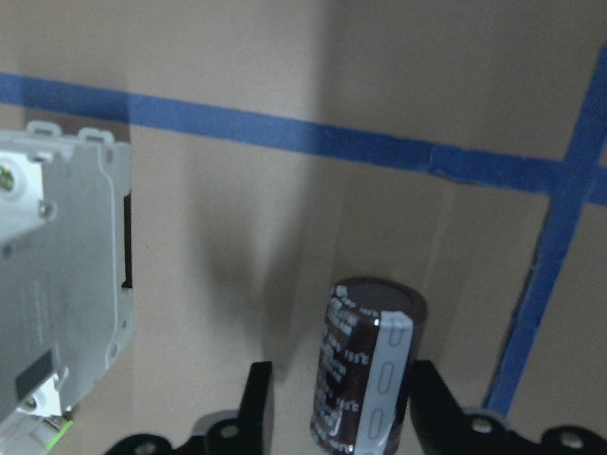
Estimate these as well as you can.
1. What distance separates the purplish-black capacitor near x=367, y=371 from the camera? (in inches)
4.9 in.
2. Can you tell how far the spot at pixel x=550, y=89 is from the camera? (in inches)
4.8 in.
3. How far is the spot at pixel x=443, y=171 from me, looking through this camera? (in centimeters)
13.3 cm.
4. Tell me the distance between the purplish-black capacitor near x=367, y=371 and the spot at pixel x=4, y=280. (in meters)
0.094 m.
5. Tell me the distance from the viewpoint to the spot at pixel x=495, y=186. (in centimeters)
13.3 cm.
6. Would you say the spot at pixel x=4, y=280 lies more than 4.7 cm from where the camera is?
Yes.
